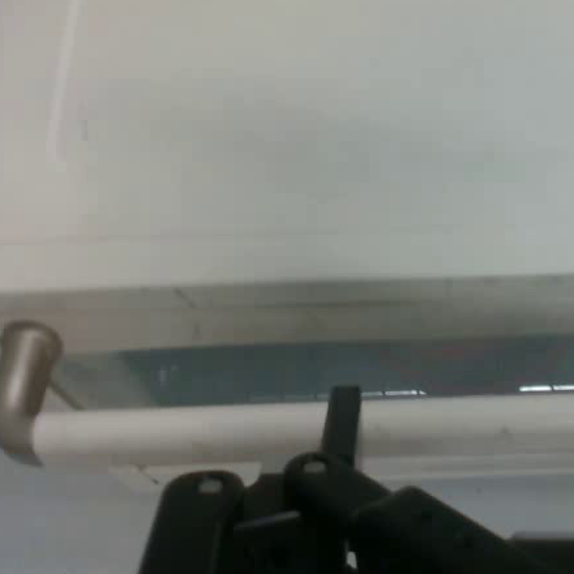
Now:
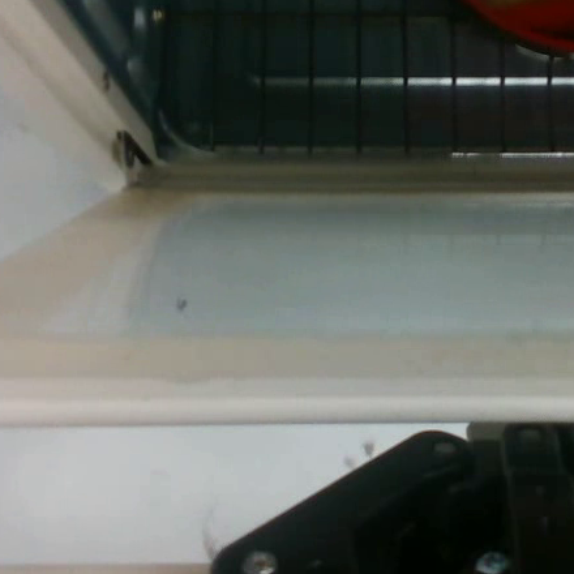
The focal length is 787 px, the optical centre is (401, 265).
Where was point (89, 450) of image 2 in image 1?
out of view
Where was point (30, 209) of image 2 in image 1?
[73, 498]
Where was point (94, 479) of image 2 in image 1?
out of view
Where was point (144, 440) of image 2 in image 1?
out of view
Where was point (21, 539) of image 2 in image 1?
out of view
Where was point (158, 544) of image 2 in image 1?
out of view
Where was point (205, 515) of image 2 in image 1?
out of view
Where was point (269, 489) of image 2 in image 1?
out of view
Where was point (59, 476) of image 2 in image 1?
out of view
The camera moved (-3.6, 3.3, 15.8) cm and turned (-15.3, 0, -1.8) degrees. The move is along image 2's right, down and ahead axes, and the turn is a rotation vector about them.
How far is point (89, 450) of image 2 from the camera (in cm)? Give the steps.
Match in image 1: out of view, so can't triangulate
Estimated depth: about 38.8 cm
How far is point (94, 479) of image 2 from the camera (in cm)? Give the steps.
Match in image 1: out of view, so can't triangulate
Estimated depth: about 38.5 cm
